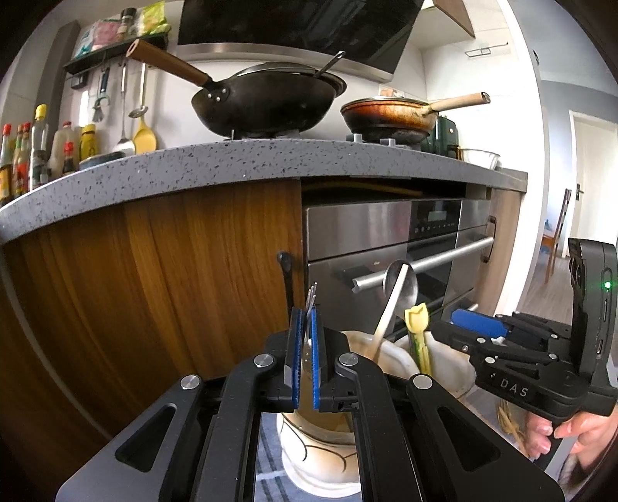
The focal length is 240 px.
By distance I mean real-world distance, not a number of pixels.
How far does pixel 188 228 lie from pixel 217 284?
0.258ft

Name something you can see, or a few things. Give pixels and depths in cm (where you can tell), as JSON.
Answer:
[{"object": "speckled counter", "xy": [231, 162], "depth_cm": 21.5}, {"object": "metal fork", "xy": [311, 299]}, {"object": "wok", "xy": [267, 104], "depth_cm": 39.3}]

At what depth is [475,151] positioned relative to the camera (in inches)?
28.44

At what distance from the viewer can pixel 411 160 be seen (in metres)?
0.316

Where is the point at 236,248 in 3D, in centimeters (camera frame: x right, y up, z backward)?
(-8.6, 0.8, -27.6)

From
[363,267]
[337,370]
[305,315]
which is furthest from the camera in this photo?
[363,267]

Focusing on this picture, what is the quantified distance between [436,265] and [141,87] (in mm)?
937

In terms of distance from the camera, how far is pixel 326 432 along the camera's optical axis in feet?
0.296

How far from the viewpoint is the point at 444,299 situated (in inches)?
21.89

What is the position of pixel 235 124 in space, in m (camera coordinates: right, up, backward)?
(-0.154, 0.274, -0.428)

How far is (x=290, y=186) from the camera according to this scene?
28.2 centimetres

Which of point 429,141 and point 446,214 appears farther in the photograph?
point 429,141

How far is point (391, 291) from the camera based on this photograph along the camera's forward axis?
0.196 meters

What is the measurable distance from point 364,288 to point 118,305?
0.333 metres

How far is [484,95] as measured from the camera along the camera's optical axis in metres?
0.331

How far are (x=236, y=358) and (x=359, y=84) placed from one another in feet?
3.609

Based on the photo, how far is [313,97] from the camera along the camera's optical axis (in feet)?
1.388

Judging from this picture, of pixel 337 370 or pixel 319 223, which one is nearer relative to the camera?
pixel 337 370
